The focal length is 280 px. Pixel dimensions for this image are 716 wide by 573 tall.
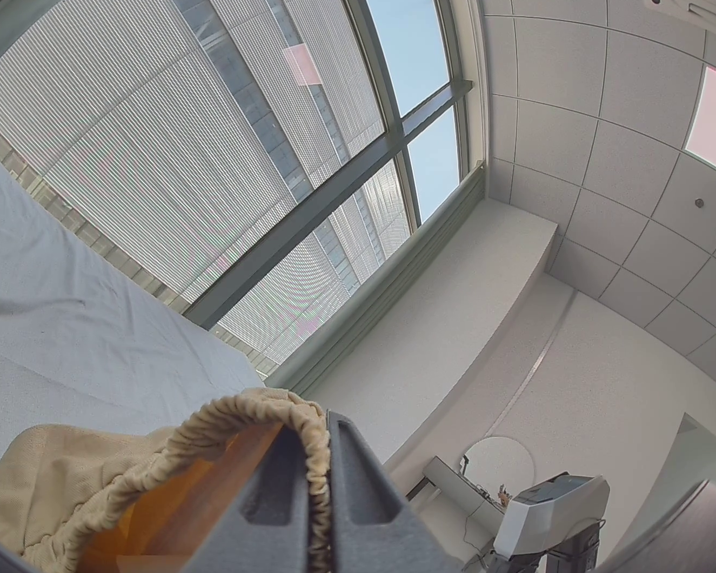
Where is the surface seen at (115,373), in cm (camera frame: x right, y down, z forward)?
(-49.1, 19.1, 43.3)

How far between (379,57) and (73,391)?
187.6cm

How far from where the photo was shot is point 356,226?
1.85 m

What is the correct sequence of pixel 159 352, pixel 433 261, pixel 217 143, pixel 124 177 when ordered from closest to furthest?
pixel 159 352
pixel 124 177
pixel 217 143
pixel 433 261

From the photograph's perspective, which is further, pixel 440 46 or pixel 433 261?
pixel 433 261

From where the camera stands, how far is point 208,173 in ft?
3.45

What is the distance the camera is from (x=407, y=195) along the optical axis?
2107mm

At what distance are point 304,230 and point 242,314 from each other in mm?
596

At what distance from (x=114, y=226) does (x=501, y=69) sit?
8.391 ft

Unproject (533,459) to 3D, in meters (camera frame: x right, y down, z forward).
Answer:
(1.597, 1.516, 2.090)

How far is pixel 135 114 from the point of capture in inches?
27.87

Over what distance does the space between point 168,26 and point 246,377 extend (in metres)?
1.51

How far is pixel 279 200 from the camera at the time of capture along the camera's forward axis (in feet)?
4.59

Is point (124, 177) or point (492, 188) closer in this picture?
point (124, 177)

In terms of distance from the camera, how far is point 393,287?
2.20 m

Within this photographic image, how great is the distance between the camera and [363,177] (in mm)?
1560

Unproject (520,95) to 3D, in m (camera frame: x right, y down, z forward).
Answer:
(1.249, -1.359, 1.681)

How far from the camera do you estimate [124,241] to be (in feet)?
2.94

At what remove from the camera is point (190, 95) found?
82.7 cm

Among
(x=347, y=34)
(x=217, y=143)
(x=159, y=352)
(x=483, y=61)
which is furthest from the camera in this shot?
(x=483, y=61)

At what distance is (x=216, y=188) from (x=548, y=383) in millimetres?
3085

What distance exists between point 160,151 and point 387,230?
1638 millimetres

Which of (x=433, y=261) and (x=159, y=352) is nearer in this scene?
(x=159, y=352)
